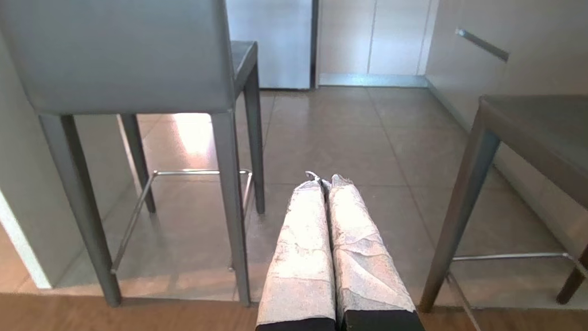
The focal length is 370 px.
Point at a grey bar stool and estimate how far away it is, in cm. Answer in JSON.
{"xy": [125, 58], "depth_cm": 62.0}
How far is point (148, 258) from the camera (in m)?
1.144
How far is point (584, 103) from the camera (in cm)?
63.3
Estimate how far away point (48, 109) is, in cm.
67.0
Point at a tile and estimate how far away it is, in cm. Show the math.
Position in the image: (326, 105)
Edges: (274, 105), (373, 106)
Apparent span = √((373 − 274)² + (106 − 105)²) = 99 px
Real span ≈ 59.6 cm
Depth = focal length × real span ÷ apparent span = 370 × 59.6 ÷ 99 = 222.7 cm
